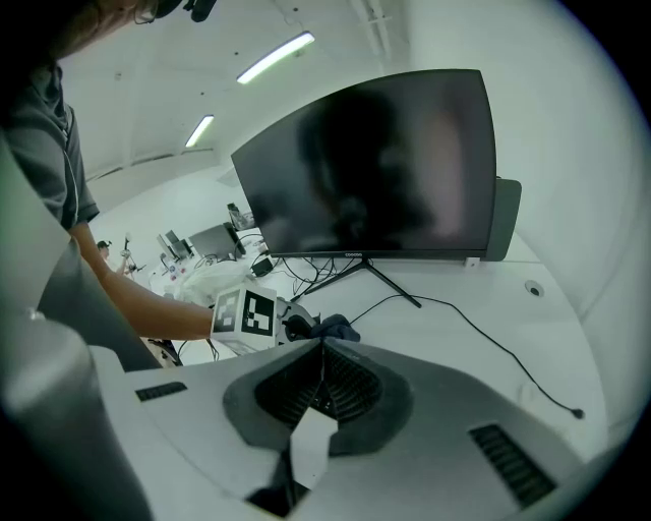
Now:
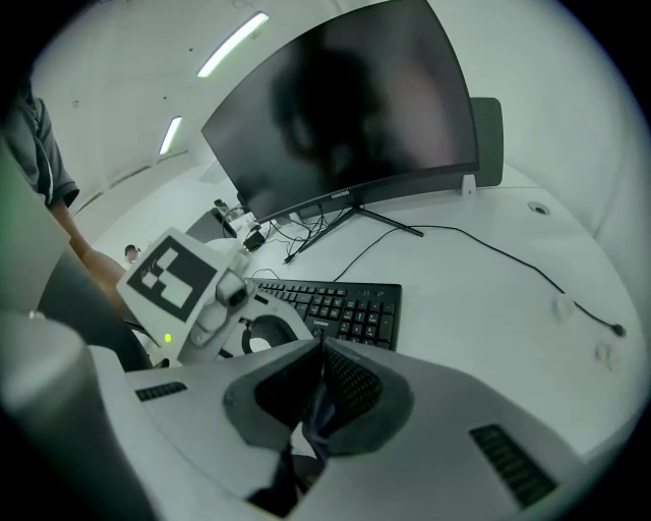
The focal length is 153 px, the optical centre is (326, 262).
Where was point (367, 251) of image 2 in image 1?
[368, 312]
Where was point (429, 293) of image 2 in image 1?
hidden
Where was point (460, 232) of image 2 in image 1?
[454, 309]
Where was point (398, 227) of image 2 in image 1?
[400, 293]
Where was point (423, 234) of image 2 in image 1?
[421, 306]
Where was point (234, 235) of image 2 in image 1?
[242, 252]
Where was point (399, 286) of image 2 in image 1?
hidden
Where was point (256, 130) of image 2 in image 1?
[286, 177]
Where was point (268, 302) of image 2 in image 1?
hidden
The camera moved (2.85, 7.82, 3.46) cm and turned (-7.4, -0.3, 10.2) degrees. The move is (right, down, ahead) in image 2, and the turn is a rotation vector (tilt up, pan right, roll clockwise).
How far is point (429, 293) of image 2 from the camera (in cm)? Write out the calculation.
Same point in image 1: hidden, so can't triangulate
Depth ~ 20.9 cm
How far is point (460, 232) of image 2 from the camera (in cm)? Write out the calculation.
Same point in image 1: (454, 309)
Lens distortion: too large to triangulate
Depth ~ 25.5 cm
